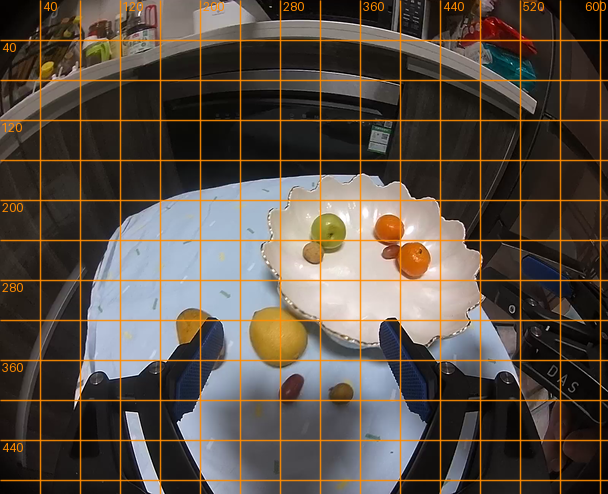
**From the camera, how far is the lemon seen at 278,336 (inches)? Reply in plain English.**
Looking through the camera, the lemon seen at 278,336 is about 7.9 inches away.

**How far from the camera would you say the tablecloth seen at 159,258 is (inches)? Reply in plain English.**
Judging by eye, the tablecloth seen at 159,258 is 12.1 inches from the camera.

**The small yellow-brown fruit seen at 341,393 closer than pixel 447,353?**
yes

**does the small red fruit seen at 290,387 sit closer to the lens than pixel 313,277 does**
yes

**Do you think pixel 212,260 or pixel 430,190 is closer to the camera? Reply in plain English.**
Comparing pixel 212,260 with pixel 430,190, the nearer to the camera is pixel 212,260.

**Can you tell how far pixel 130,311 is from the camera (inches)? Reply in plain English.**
From where the picture was taken, pixel 130,311 is about 9.6 inches away.

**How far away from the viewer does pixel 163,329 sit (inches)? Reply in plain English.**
Along the camera's viewing axis, pixel 163,329 is 9.3 inches out.

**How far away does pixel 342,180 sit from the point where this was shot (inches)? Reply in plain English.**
In camera coordinates, pixel 342,180 has a depth of 18.3 inches.

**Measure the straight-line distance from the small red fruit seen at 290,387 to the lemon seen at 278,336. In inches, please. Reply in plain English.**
The estimated distance from the lemon seen at 278,336 to the small red fruit seen at 290,387 is 2.1 inches.

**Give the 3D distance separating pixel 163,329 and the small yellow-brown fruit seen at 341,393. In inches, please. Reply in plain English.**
distance from pixel 163,329 to the small yellow-brown fruit seen at 341,393 is roughly 8.4 inches

